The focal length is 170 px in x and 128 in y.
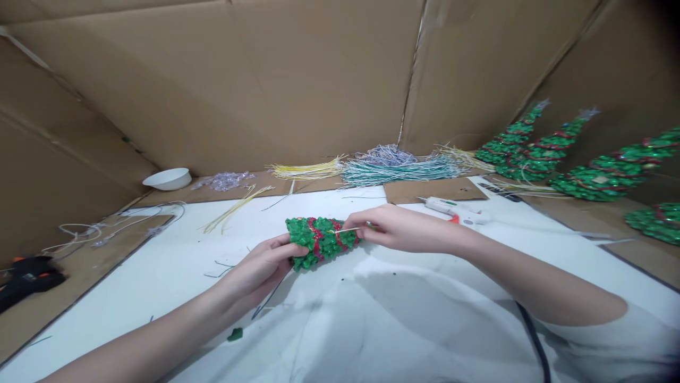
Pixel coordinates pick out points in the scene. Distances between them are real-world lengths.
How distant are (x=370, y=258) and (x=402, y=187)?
234mm

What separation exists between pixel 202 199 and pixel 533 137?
0.903m

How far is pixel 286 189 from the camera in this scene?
18.57 inches

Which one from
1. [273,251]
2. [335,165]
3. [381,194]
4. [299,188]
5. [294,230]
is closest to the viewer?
[273,251]

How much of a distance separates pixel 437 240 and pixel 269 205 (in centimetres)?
37.6

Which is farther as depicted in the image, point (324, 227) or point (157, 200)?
point (157, 200)

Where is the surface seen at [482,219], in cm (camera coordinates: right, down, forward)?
(26.3, 6.6, 30.3)

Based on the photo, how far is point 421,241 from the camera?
15.7 cm

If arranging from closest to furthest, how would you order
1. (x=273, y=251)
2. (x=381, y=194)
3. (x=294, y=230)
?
(x=273, y=251)
(x=294, y=230)
(x=381, y=194)

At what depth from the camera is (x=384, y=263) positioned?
0.882ft

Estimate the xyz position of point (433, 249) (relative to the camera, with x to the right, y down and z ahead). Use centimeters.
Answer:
(8.9, 7.0, 15.5)

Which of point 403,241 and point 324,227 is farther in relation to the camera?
point 324,227

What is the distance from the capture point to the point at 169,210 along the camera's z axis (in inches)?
16.93

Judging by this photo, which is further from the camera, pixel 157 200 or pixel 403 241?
pixel 157 200

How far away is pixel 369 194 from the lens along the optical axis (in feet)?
1.397

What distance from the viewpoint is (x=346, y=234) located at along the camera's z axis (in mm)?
258

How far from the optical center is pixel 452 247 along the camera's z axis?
0.150 metres

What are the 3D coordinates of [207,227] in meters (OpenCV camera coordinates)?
(-0.294, 0.103, 0.374)

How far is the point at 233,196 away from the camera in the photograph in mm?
458

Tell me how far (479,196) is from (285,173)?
1.690ft

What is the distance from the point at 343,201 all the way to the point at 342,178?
97 mm

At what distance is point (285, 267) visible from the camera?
0.221 meters

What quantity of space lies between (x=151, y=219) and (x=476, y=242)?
0.629 meters
